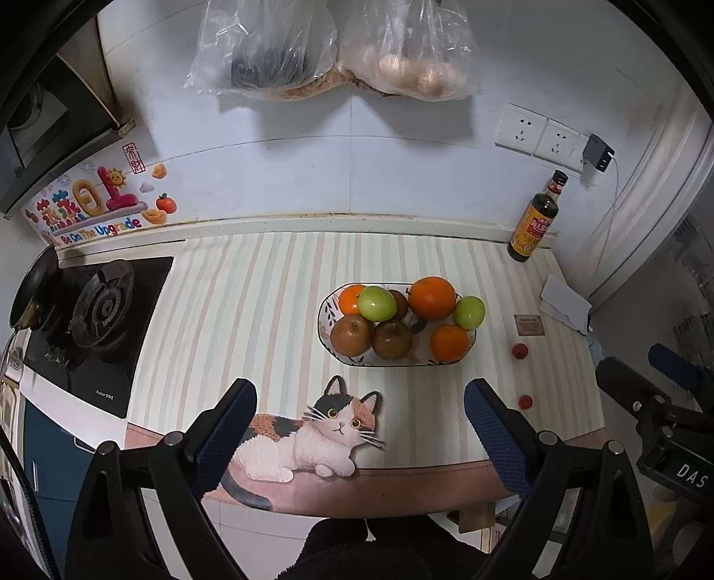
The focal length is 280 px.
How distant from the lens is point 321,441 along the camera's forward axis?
38.0 centimetres

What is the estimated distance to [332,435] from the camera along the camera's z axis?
38.5 cm

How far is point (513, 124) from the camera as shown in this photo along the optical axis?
1.142 feet

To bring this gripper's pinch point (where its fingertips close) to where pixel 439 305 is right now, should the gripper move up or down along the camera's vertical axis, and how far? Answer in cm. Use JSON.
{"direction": "up", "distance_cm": 3.2}

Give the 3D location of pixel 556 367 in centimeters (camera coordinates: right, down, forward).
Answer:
(40.0, 12.9, 43.9)

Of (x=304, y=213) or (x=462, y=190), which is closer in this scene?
(x=462, y=190)

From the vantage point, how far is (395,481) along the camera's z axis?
349 millimetres

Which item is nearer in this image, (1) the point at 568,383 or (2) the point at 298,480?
(2) the point at 298,480

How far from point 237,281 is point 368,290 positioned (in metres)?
0.291

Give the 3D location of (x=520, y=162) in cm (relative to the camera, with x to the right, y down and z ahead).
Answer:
(32.0, -27.9, 41.8)

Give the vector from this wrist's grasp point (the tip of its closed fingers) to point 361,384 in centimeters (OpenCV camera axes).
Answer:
(0.5, 9.5, 29.9)

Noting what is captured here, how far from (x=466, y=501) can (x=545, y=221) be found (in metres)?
0.548

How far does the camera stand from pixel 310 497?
1.089 feet

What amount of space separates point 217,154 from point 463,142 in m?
0.459

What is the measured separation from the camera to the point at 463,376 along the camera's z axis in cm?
43.6

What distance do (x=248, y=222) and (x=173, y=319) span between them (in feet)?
0.889

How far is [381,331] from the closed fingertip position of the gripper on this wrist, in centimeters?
28.3

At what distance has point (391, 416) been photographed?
40.3cm

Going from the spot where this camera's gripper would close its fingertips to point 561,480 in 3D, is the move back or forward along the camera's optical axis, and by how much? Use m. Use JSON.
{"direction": "back", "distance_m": 0.084}

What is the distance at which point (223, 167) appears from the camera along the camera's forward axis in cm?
44.7

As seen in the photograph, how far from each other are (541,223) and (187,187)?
0.764m

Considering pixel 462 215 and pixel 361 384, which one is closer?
pixel 361 384

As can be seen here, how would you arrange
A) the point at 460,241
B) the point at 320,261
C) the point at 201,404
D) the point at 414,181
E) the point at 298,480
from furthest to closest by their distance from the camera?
the point at 460,241, the point at 320,261, the point at 414,181, the point at 201,404, the point at 298,480

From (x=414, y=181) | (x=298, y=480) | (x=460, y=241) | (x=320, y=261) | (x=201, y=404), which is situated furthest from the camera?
(x=460, y=241)

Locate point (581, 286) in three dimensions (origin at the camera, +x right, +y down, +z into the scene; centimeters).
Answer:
(57.2, -4.5, 53.0)

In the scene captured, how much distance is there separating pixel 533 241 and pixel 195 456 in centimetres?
65.4

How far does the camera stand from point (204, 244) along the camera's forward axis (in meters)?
0.579
